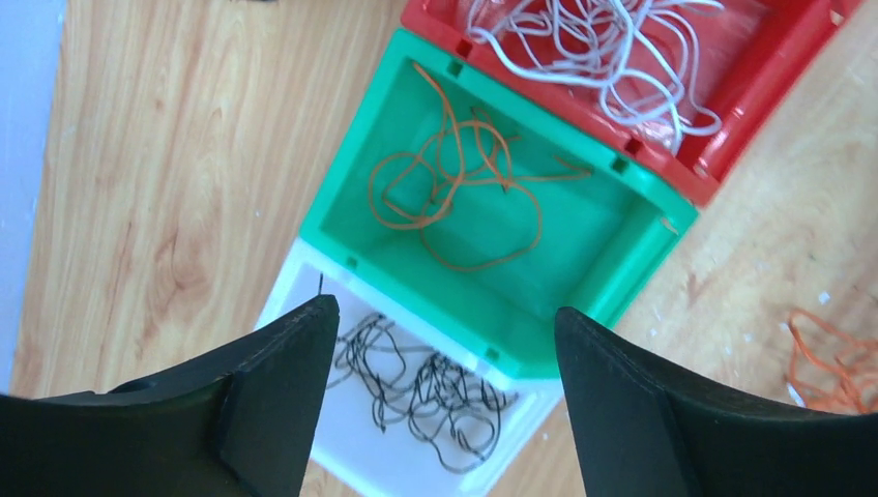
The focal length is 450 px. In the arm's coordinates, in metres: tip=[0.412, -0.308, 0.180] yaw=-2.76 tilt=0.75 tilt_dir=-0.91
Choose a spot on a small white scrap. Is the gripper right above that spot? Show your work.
Small white scrap: pixel (791, 388)
Going straight down, the gripper lands at: (505, 245)
Error right in the picture ~ 0.181 m
Error up in the picture ~ -0.082 m
Picture right, in the arm's axes = (cos(yaw), sin(yaw)) = (cos(-2.76), sin(-2.76)) = (-0.928, -0.372)
Picture up, in the arm's axes = (-sin(yaw), cos(yaw)) = (0.372, -0.928)
Move = error right * picture right + error up * picture up = 0.181 * (-0.928, -0.372) + (-0.082) * (0.372, -0.928) = (-0.198, 0.009) m
Goal = tip + move = (0.412, -0.308) + (-0.198, 0.009) = (0.214, -0.299) m
Length of the move = sqrt((-0.198)**2 + 0.009**2) = 0.198 m
Lined up (within 0.02 m)? 0.198 >= 0.02, so no
